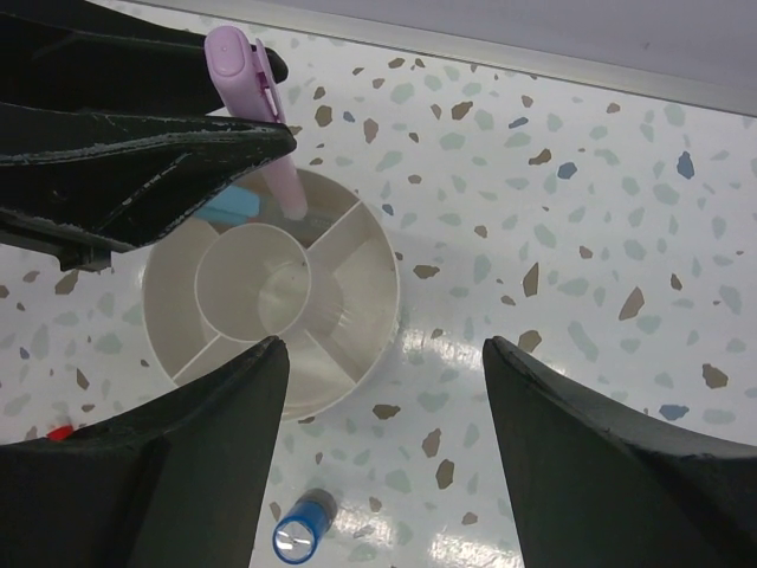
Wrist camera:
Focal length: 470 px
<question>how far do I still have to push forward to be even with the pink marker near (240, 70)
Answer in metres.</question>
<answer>That'd be 0.063 m.</answer>
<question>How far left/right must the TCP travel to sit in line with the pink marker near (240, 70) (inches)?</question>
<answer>1.8 in to the left, roughly.</answer>
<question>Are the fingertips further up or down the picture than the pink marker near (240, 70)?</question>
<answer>The fingertips are further down in the picture.</answer>
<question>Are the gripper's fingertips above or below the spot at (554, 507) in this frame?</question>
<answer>The gripper's fingertips appear above the spot at (554, 507) in the frame.</answer>
